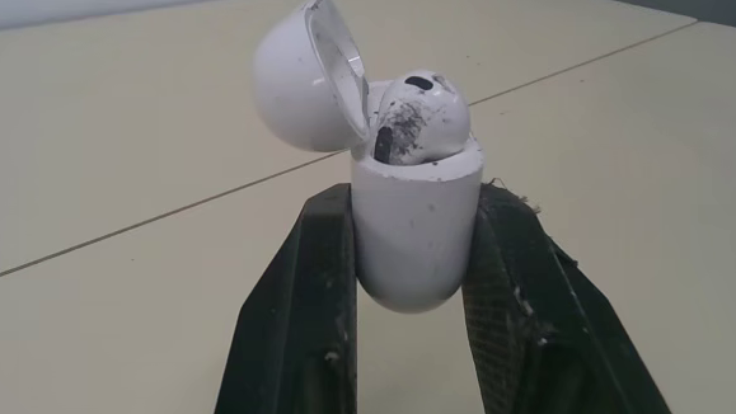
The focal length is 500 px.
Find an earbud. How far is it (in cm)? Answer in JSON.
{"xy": [422, 122], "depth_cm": 7.1}
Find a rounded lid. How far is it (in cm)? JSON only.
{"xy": [309, 71], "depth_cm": 6.6}
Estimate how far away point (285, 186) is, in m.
0.279
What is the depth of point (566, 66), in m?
0.447
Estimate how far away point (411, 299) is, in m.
0.078
